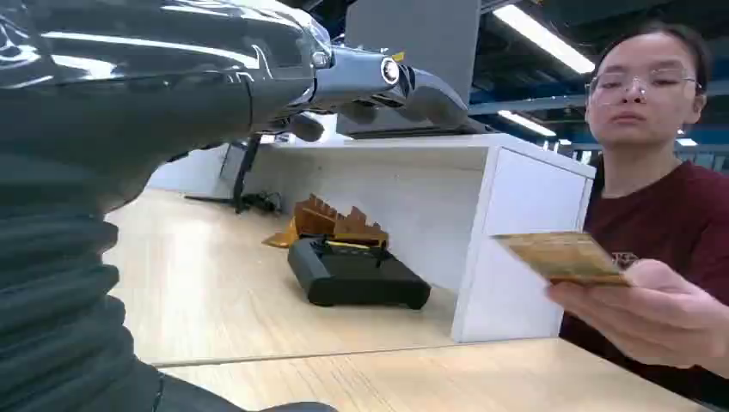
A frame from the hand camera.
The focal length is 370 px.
the depth at the spot at pixel (431, 140)? A rough figure will do.
Approximately 54 centimetres
What's the depth of the spot at pixel (684, 51) in this frame? A rough figure will do.
Approximately 56 centimetres
How far away from the viewer does the spot at pixel (695, 45) sit? A rough figure will do.
Approximately 56 centimetres
How much distance separates the camera from the spot at pixel (668, 105)? A rough figure will do.
Approximately 56 centimetres
